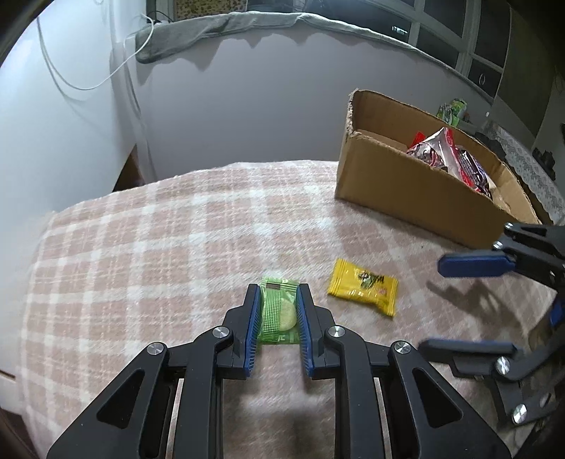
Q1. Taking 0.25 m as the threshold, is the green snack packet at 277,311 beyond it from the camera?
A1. No

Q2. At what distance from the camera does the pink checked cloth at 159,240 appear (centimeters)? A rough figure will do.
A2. 15 cm

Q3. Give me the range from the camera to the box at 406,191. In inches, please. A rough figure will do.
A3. 6 in

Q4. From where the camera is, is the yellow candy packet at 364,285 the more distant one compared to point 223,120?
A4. No

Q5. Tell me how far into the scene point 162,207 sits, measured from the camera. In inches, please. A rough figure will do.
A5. 6 in

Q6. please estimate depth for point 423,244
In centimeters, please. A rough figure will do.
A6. 16 cm

